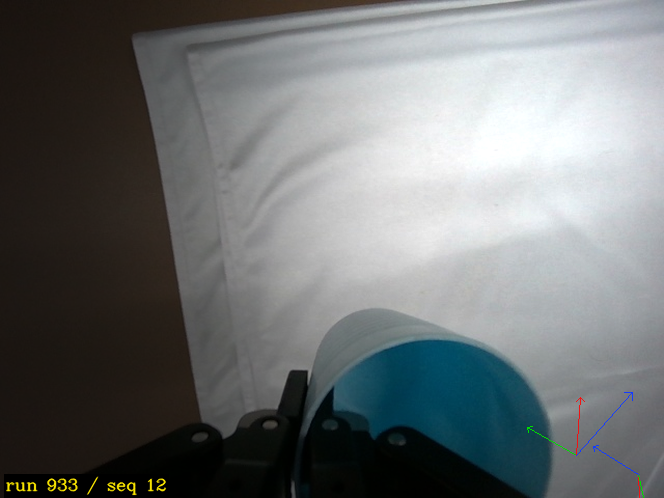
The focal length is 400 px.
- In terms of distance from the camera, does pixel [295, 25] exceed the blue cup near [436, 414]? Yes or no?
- yes
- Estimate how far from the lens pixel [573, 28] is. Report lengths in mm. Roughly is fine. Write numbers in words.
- three hundred thirty-eight millimetres
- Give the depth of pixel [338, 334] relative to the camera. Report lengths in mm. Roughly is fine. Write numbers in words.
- one hundred eighty-four millimetres
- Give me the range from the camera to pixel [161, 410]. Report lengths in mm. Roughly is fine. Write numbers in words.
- three hundred sixty-eight millimetres
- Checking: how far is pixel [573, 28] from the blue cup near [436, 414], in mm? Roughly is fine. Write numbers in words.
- three hundred forty-three millimetres
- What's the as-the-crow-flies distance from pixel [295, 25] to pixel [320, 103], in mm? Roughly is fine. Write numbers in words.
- sixty-five millimetres
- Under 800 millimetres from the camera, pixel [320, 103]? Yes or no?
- yes
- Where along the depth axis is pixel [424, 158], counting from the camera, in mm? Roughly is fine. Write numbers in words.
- three hundred forty-seven millimetres
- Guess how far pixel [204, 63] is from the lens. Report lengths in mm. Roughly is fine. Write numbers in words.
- three hundred twenty-six millimetres
